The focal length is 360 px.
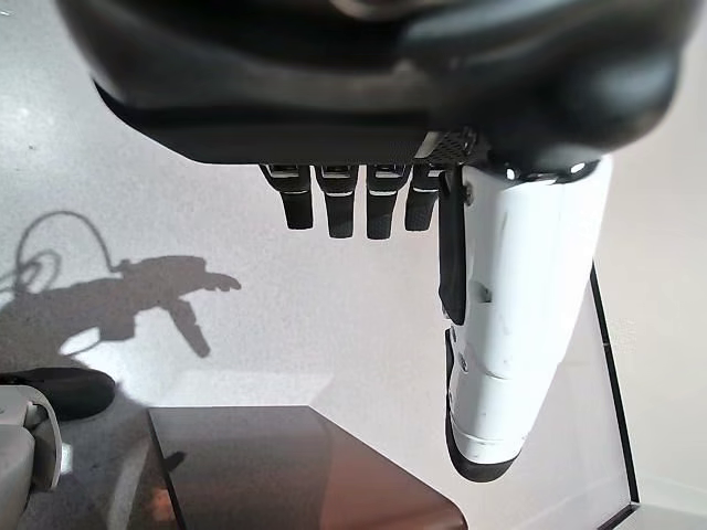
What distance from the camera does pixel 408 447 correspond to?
0.806 m

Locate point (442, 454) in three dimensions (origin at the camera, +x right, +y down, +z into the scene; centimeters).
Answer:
(19.1, 46.7, 86.1)

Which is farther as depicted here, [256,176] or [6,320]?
[256,176]

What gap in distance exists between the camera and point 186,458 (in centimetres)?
38.8

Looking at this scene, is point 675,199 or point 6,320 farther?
point 675,199

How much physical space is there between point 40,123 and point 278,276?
438 mm

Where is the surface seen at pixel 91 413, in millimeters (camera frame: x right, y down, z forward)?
(-366, 206, 481)

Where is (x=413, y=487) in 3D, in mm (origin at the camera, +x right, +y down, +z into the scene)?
(55, 247, 389)

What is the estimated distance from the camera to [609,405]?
1438mm

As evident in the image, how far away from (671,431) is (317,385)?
1.409m

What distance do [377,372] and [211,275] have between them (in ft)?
1.343

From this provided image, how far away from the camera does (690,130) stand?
1.211 m

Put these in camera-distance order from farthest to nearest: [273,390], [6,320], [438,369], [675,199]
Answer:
1. [675,199]
2. [438,369]
3. [273,390]
4. [6,320]

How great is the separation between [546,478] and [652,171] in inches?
44.95

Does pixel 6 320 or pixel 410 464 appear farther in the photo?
pixel 410 464

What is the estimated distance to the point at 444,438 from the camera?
87.2cm

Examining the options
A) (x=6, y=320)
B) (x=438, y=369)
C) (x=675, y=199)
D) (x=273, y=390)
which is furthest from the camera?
(x=675, y=199)

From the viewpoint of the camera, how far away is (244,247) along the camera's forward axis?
0.684 m

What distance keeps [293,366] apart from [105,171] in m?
0.460

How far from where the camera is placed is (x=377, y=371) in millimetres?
800

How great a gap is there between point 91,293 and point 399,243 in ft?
2.113

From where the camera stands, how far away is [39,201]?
1.700 feet

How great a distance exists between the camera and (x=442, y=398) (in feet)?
2.950
